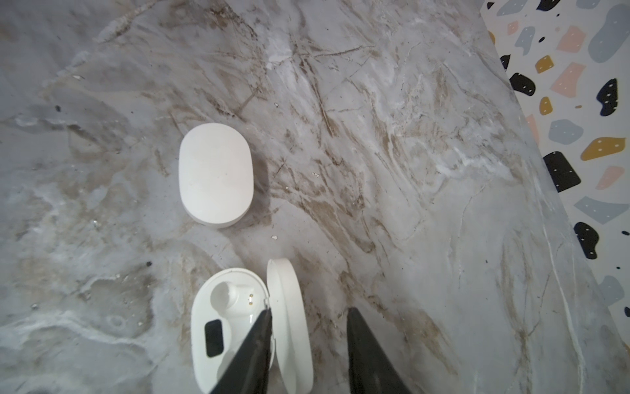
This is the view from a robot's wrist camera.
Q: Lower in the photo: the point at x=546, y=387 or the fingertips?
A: The point at x=546, y=387
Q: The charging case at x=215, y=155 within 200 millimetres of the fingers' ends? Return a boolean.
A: True
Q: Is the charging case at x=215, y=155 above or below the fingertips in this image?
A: Above
